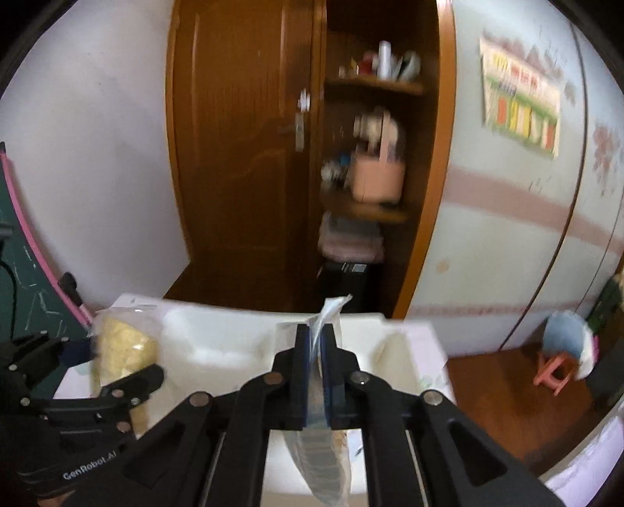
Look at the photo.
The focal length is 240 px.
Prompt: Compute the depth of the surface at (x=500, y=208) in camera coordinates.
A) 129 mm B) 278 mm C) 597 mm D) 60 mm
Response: C

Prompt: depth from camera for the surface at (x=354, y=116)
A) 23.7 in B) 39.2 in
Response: B

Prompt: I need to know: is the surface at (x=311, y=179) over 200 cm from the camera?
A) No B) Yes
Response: A

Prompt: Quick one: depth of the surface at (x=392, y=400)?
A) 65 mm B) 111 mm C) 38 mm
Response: A

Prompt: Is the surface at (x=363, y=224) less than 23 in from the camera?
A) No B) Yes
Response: A

